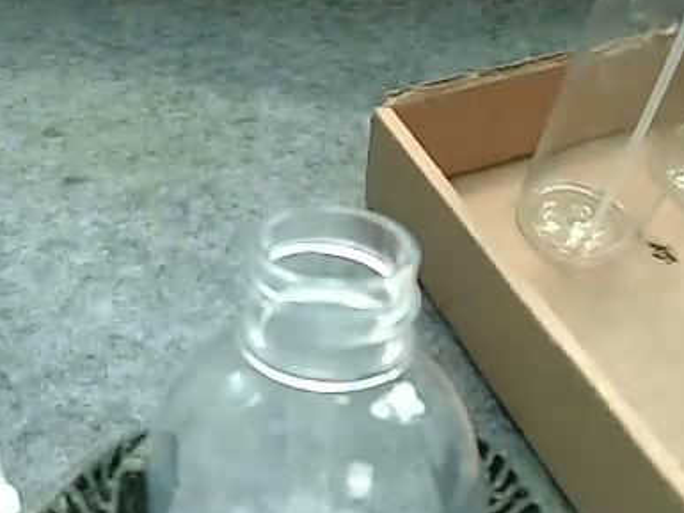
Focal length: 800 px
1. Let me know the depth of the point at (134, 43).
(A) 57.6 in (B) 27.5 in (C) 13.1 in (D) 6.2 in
(C) 13.1 in
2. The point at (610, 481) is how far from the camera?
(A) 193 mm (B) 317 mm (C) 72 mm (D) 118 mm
(A) 193 mm
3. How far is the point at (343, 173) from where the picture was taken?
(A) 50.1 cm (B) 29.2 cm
(B) 29.2 cm
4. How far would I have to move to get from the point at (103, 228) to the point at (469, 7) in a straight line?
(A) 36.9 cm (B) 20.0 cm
(B) 20.0 cm
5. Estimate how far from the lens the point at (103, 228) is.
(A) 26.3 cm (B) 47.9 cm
(A) 26.3 cm
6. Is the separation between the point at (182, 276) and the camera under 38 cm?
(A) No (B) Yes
(B) Yes
